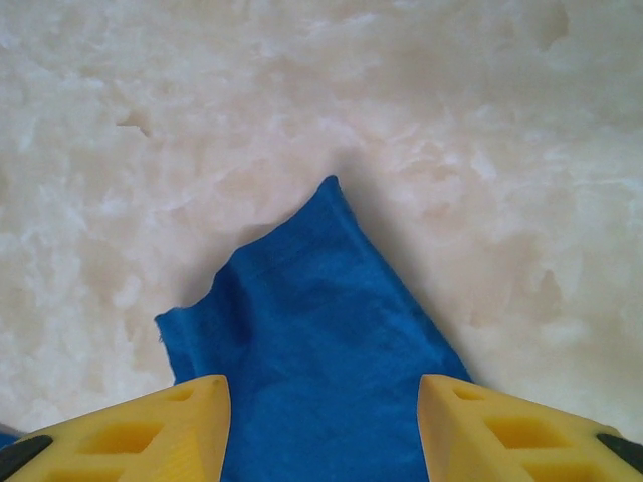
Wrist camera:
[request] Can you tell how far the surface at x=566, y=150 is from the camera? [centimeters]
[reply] The range from the camera to the surface at x=566, y=150 is 16.5 cm.
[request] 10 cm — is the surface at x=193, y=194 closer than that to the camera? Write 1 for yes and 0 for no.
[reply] 0
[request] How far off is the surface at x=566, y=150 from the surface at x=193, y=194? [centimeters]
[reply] The distance of the surface at x=193, y=194 from the surface at x=566, y=150 is about 18.8 cm.
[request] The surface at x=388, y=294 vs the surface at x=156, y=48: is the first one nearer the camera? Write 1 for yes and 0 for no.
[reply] 1
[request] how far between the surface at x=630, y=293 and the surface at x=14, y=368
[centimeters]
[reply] The real-world distance between the surface at x=630, y=293 and the surface at x=14, y=368 is approximately 37.7 cm.
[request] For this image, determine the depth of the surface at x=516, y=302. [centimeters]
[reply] The range from the camera to the surface at x=516, y=302 is 17.3 cm.
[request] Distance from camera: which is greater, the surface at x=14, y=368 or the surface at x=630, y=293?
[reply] Seen from the camera, of the surface at x=14, y=368 and the surface at x=630, y=293 the further one is the surface at x=14, y=368.
